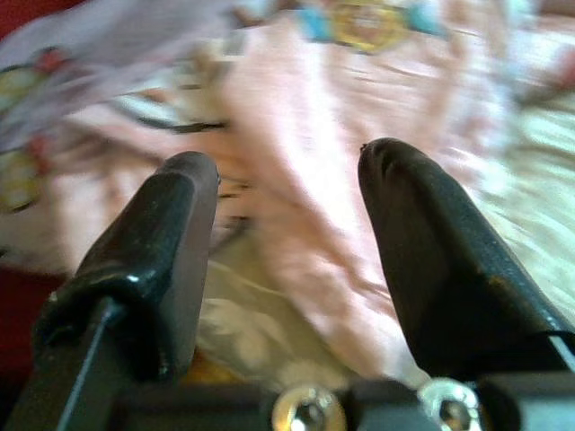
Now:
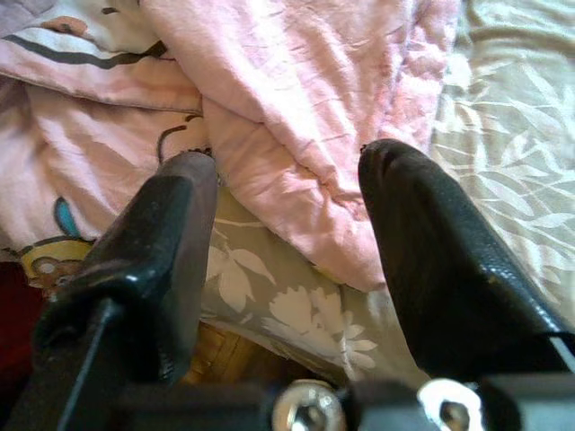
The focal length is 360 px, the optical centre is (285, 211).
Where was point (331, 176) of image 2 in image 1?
[357, 266]
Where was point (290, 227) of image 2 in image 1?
[311, 306]
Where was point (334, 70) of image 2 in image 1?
hidden
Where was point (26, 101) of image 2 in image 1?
[107, 156]
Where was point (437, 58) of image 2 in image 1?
[475, 167]
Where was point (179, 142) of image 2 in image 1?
[226, 208]
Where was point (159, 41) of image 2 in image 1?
[226, 118]
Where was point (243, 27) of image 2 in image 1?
[300, 119]
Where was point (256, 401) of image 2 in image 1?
on the gripper
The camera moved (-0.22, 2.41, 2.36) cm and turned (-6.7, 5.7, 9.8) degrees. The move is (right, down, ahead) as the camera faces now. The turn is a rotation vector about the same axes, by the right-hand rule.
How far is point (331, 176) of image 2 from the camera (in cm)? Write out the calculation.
In image 1: (357, 266)
Lens distortion: small
Without the rotation = (357, 266) rotated by (6.7, -5.7, -9.8) degrees = (325, 213)
Disparity in y = 213 - 176 = 37 px
Pixels from centre = 213 - 211 = 2 px
Depth = (focal length × move down - pixels from centre × move ahead) / disparity = (360 × 2.41 - 2 × 2.36) / 37 = (867.6 - 4.72) / 37 = 862.88 / 37 = 23.3 cm
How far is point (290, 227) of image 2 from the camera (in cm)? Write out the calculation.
In image 1: (311, 306)
Lens distortion: small
Without the rotation = (311, 306) rotated by (6.7, -5.7, -9.8) degrees = (287, 259)
Disparity in y = 259 - 227 = 32 px
Pixels from centre = 259 - 211 = 48 px
Depth = (focal length × move down - pixels from centre × move ahead) / disparity = (360 × 2.41 - 48 × 2.36) / 32 = (867.6 - 113.28) / 32 = 754.32 / 32 = 23.6 cm
